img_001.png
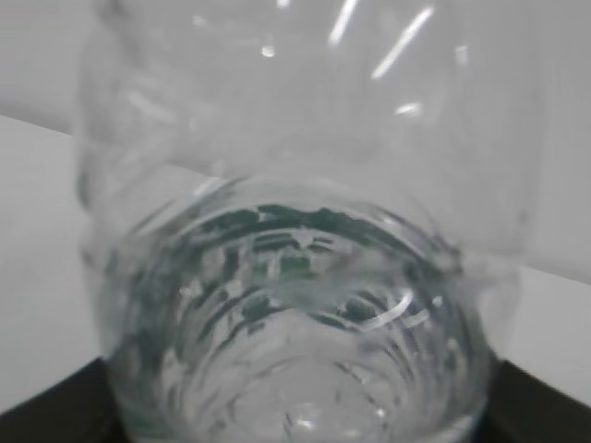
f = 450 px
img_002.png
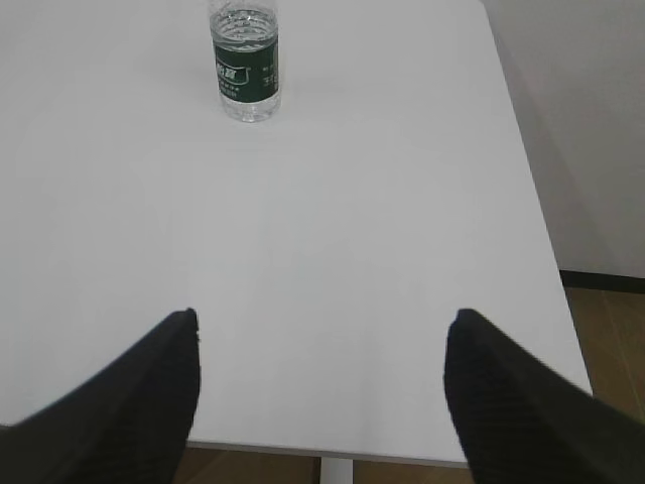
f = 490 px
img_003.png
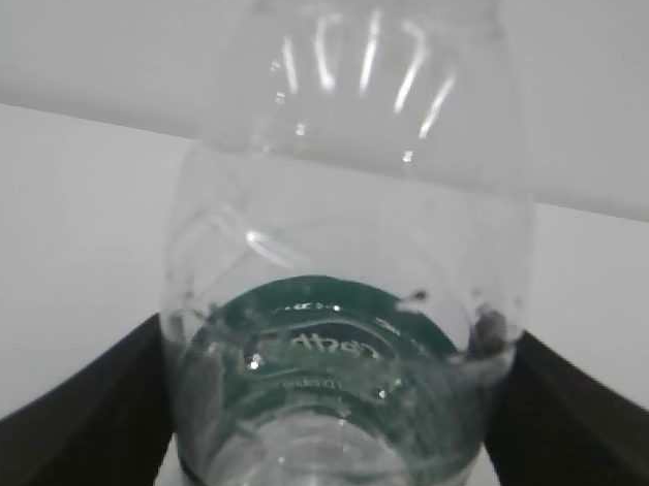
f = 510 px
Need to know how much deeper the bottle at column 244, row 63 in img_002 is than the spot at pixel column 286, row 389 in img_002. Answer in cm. 9.8 centimeters
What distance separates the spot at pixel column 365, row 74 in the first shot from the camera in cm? 35.7 centimeters
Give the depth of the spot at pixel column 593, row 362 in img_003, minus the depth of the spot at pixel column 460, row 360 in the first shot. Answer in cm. 14.3 centimeters
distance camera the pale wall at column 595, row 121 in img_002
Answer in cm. 86.8 centimeters
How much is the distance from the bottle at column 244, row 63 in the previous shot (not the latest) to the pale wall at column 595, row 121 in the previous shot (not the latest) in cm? 69.6 centimeters
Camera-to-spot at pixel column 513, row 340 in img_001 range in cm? 34.0 centimeters
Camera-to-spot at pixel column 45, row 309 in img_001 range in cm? 31.7 centimeters
